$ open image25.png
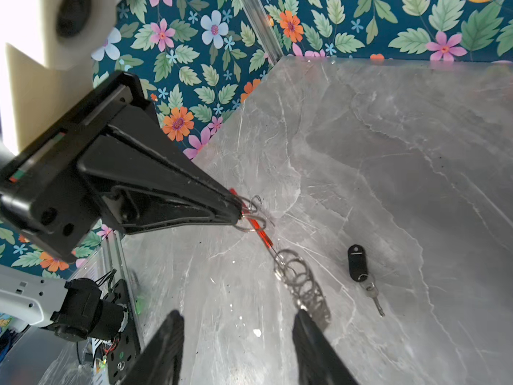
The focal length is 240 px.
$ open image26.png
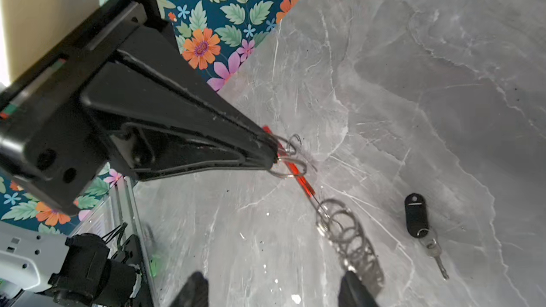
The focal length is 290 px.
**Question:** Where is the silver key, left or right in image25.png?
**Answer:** Right

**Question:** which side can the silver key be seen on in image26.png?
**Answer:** Right

